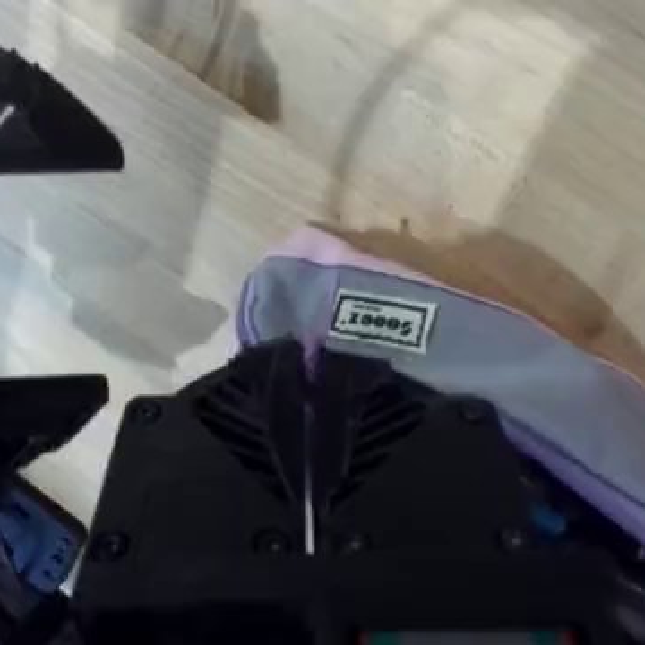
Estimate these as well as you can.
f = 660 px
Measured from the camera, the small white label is 243 millimetres away.
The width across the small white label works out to 19 millimetres.
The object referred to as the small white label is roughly 37 millimetres long.
